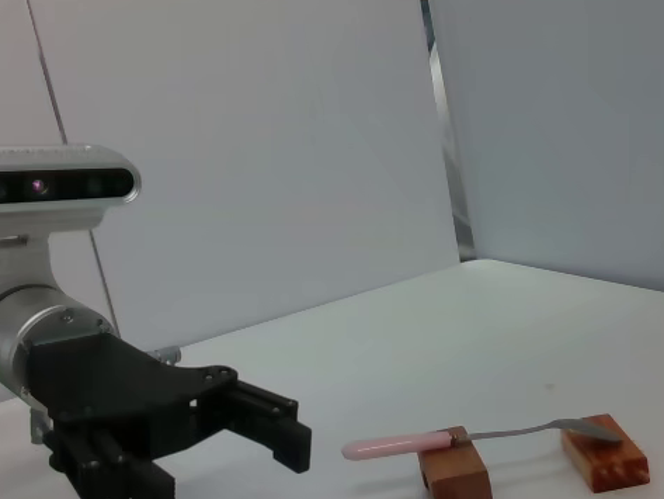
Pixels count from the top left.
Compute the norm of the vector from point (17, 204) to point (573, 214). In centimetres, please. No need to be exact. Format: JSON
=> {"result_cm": 60}
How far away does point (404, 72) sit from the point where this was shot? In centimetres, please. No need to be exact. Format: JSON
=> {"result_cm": 100}
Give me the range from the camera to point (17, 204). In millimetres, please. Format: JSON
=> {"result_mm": 416}
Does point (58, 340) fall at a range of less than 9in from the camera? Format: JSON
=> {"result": false}
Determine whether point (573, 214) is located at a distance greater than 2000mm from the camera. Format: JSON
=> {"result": false}
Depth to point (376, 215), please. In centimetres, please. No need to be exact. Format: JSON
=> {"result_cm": 101}
